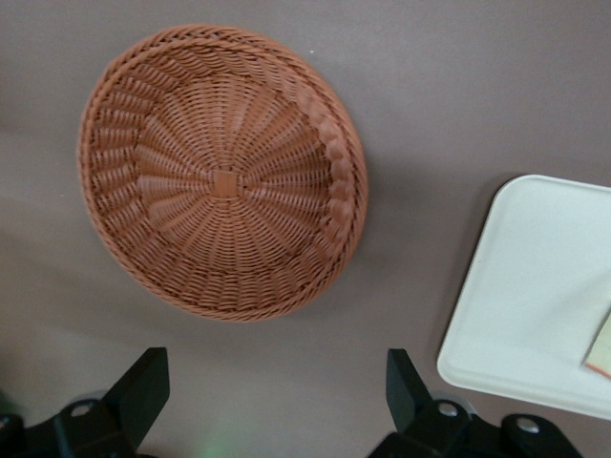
### Where in the image can you see the basket? It may not be in the frame, in which case answer "not visible".
(224, 182)

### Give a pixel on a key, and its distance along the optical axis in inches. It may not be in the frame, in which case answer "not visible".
not visible

### Give a pixel on any tray, and its distance along the optical axis in inches. It may not be in the frame, in which case answer "not visible".
(535, 287), 15.9 inches

